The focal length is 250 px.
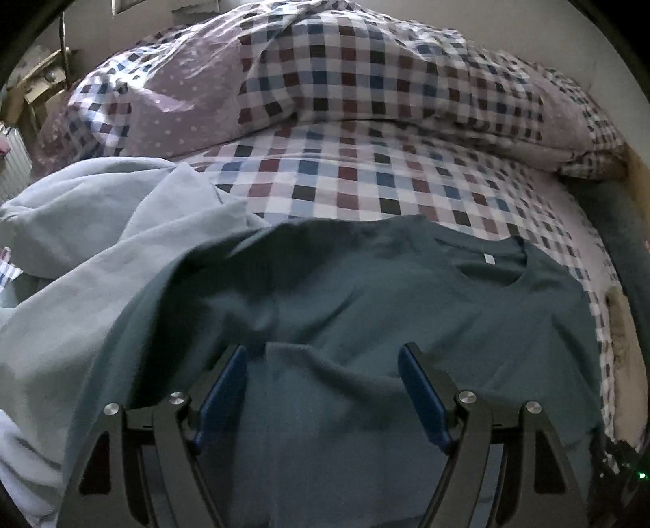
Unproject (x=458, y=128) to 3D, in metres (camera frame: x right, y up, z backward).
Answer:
(0.266, 0.294, -0.361)

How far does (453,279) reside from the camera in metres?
0.219

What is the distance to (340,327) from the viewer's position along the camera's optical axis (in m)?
0.173

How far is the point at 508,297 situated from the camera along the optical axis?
0.217 m

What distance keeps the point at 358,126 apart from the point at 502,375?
40.4cm

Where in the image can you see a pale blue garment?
(102, 244)

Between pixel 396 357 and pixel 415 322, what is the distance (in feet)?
0.127

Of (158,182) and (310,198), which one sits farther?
(310,198)

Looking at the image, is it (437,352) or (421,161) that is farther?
(421,161)

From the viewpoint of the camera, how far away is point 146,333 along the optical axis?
83 millimetres

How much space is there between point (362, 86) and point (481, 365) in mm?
420

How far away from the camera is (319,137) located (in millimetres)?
330

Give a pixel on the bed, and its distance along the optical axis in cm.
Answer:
[366,179], 29.1 cm

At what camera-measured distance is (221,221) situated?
162 mm

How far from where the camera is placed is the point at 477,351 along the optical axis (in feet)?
0.607

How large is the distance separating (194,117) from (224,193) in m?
0.228

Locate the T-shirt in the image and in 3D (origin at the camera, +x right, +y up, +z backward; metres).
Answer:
[366,293], at (0.037, -0.009, -0.197)

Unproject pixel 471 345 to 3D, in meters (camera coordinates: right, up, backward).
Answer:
(0.134, -0.056, -0.188)

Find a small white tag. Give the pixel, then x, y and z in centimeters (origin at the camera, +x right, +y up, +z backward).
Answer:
[488,259], at (19.2, 2.6, -23.9)

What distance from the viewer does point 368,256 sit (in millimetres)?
223
